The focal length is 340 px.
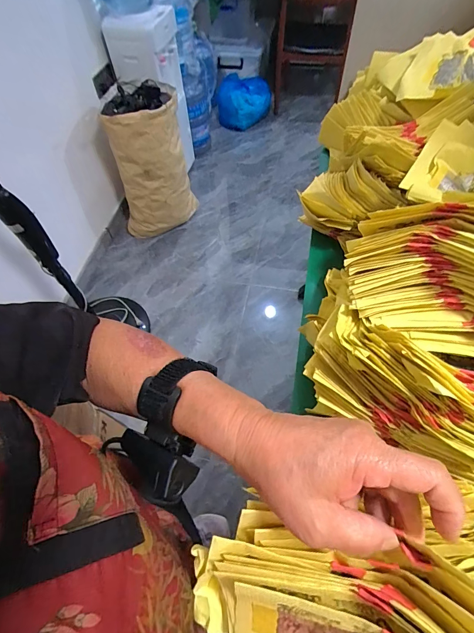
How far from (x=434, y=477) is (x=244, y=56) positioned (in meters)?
2.903

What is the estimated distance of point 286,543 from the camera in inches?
9.21

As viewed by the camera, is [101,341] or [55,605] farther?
[101,341]

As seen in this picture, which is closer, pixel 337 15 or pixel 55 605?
pixel 55 605

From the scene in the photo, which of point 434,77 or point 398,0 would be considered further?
point 398,0

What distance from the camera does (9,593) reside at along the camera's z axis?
16.3cm

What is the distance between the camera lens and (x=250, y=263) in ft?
5.634

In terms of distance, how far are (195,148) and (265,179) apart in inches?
21.15

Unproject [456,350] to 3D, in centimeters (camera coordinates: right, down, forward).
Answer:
(23.6, 3.6, 36.4)

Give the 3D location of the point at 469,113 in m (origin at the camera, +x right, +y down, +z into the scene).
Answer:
(0.380, -0.332, 0.554)

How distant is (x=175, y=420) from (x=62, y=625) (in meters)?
0.120

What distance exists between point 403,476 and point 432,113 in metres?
0.618

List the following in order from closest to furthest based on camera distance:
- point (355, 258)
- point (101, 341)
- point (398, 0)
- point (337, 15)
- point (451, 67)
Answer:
point (101, 341)
point (355, 258)
point (451, 67)
point (398, 0)
point (337, 15)

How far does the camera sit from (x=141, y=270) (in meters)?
1.746

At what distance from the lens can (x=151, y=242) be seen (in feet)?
6.034

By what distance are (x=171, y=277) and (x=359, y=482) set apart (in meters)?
1.583

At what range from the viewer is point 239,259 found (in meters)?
1.754

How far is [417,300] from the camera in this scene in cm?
38.5

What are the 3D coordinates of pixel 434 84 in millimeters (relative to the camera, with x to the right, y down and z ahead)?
(350, -411, 600)

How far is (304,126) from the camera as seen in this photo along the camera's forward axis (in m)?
2.407

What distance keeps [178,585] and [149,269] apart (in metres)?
1.606

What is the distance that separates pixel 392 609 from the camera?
19.9 centimetres

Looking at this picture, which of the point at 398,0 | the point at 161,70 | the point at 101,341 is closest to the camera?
the point at 101,341
